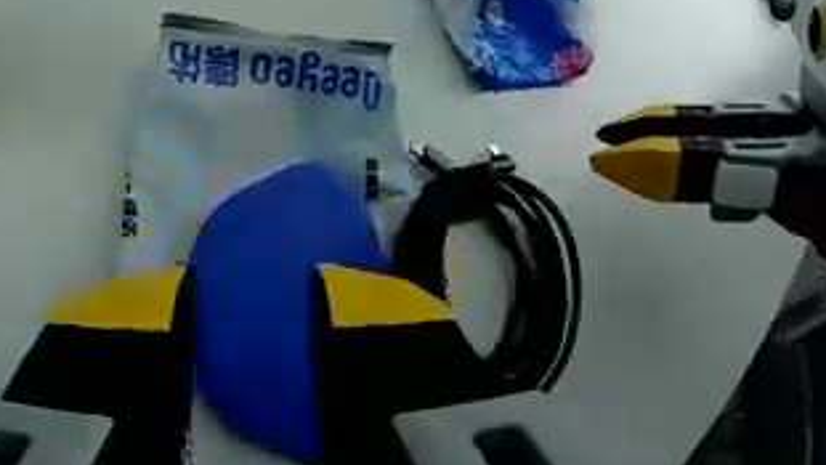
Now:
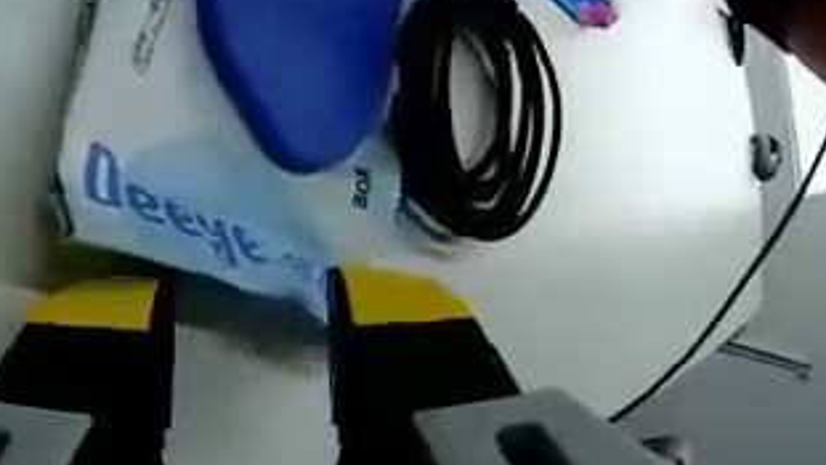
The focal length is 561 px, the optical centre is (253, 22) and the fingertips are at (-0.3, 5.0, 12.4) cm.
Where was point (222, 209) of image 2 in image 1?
out of view
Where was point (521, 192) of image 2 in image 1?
[556, 330]
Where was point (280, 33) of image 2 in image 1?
[285, 378]
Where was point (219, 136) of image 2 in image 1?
out of view
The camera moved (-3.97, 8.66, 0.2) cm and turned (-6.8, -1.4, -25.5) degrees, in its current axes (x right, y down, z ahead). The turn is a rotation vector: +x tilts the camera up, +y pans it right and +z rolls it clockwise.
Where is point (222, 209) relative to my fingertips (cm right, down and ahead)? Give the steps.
In image 1: out of view, so can't triangulate
Depth ≈ 13.2 cm
Right of the camera ≈ -0.8 cm
Down from the camera ≈ 4.6 cm
Offset = (right, down, depth) - fingertips = (-0.8, 4.6, 13.2) - (-0.3, 5.0, 12.4) = (-0.5, -0.4, 0.8) cm
If I closed now, would that point be between the fingertips? maybe
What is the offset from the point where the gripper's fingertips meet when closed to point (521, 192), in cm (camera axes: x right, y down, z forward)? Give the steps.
In image 1: (556, 330)
Lens distortion: too large to triangulate
Depth ≈ 20.5 cm
Right of the camera ≈ 11.1 cm
Down from the camera ≈ 7.0 cm
Offset = (right, down, depth) - fingertips = (11.1, 7.0, 20.5) - (-0.3, 5.0, 12.4) = (11.4, 2.0, 8.1) cm
If I closed now, would that point be between the fingertips? no
